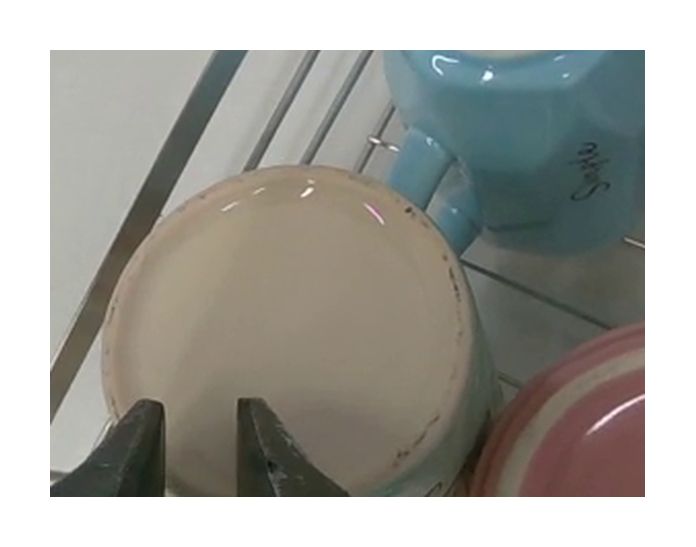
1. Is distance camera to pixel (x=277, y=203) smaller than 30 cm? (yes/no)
yes
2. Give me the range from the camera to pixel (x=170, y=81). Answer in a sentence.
I'd estimate 37.9 cm.
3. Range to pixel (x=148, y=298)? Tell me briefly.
Roughly 16.5 cm from the viewpoint.
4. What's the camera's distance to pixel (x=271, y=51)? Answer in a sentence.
The depth is 36.7 cm.
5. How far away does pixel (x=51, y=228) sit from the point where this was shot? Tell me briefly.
Depth: 37.9 cm.
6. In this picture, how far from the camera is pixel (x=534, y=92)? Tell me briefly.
Approximately 18.7 cm.
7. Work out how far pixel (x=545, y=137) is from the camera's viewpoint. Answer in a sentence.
I'd say 19.9 cm.
